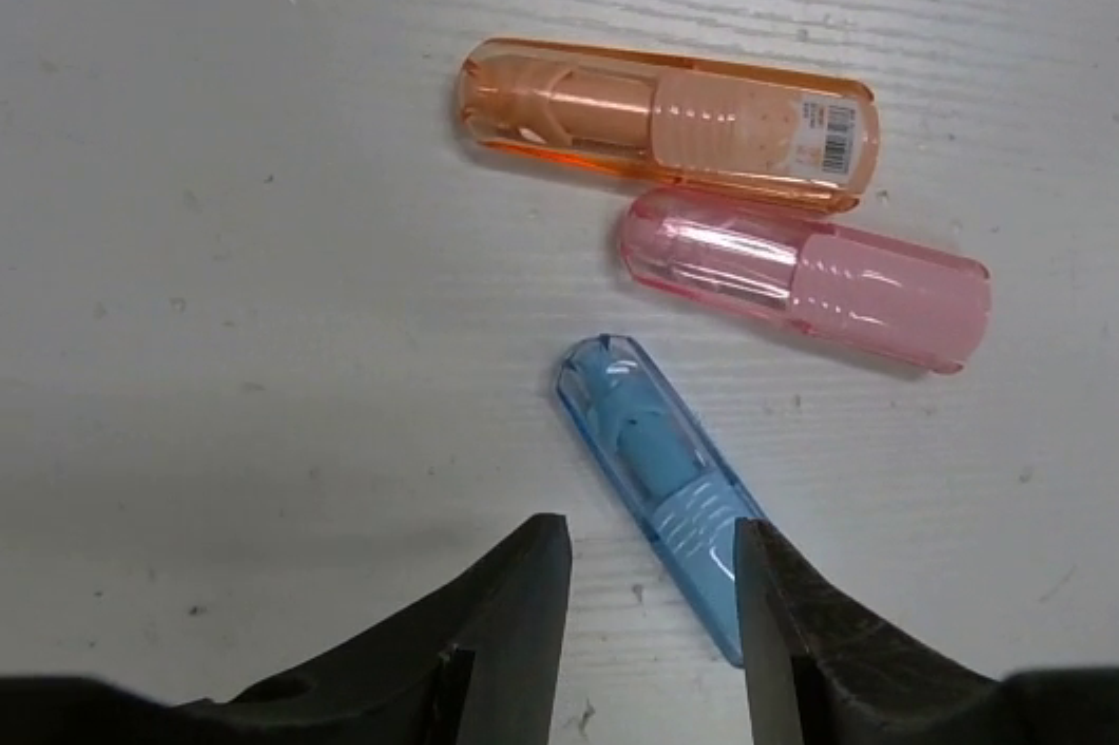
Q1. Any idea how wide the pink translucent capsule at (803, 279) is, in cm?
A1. 2.3 centimeters

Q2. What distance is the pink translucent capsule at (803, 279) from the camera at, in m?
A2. 0.174 meters

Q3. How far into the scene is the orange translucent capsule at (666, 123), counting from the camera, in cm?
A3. 16.0 centimeters

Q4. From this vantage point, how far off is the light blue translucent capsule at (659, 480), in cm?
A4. 17.6 centimeters

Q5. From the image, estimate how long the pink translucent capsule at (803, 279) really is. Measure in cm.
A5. 8.5 centimeters

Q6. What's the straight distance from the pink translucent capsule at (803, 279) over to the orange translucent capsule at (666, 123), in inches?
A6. 1.7 inches

